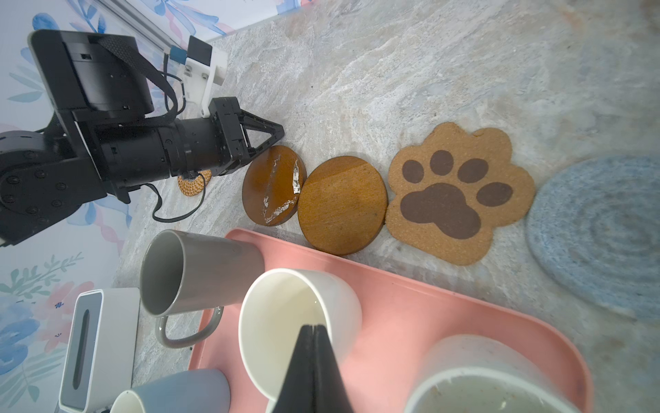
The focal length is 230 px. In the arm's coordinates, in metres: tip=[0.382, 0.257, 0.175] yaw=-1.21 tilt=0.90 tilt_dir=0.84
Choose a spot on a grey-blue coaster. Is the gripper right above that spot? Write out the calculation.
Grey-blue coaster: at (587, 237)
Going straight down, the gripper lands at: (390, 305)
Error right in the image ~ 0.144 m
Error up in the image ~ 0.048 m
Image right, in the arm's axes = (cos(yaw), sin(yaw)) = (cos(-1.21), sin(-1.21)) = (0.353, -0.936)
Image up, in the arm's axes = (-sin(yaw), cos(yaw)) = (0.936, 0.353)
Move = error right * image right + error up * image up = 0.144 * (0.353, -0.936) + 0.048 * (0.936, 0.353) = (0.096, -0.118) m
New position = tip + move = (0.382, 0.257) + (0.096, -0.118) = (0.478, 0.139) m
Length of the move = sqrt(0.096**2 + (-0.118)**2) = 0.152 m
Lined up (within 0.02 m)? 0.152 >= 0.02, so no
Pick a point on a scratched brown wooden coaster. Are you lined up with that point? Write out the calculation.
Scratched brown wooden coaster: at (342, 204)
Going straight down, the gripper lands at: (390, 305)
Error right in the image ~ -0.041 m
Error up in the image ~ 0.100 m
Image right, in the arm's axes = (cos(yaw), sin(yaw)) = (cos(-1.21), sin(-1.21)) = (0.353, -0.936)
Image up, in the arm's axes = (-sin(yaw), cos(yaw)) = (0.936, 0.353)
Move = error right * image right + error up * image up = -0.041 * (0.353, -0.936) + 0.100 * (0.936, 0.353) = (0.079, 0.074) m
New position = tip + move = (0.382, 0.257) + (0.079, 0.074) = (0.461, 0.331) m
Length of the move = sqrt(0.079**2 + 0.074**2) = 0.108 m
Lined up (within 0.02 m)? 0.108 >= 0.02, so no
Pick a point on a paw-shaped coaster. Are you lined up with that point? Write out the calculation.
Paw-shaped coaster: at (461, 190)
Going straight down, the gripper lands at: (390, 305)
Error right in the image ~ 0.075 m
Error up in the image ~ 0.095 m
Image right, in the arm's axes = (cos(yaw), sin(yaw)) = (cos(-1.21), sin(-1.21)) = (0.353, -0.936)
Image up, in the arm's axes = (-sin(yaw), cos(yaw)) = (0.936, 0.353)
Move = error right * image right + error up * image up = 0.075 * (0.353, -0.936) + 0.095 * (0.936, 0.353) = (0.115, -0.037) m
New position = tip + move = (0.382, 0.257) + (0.115, -0.037) = (0.497, 0.220) m
Length of the move = sqrt(0.115**2 + (-0.037)**2) = 0.121 m
Lined up (within 0.02 m)? 0.121 >= 0.02, so no
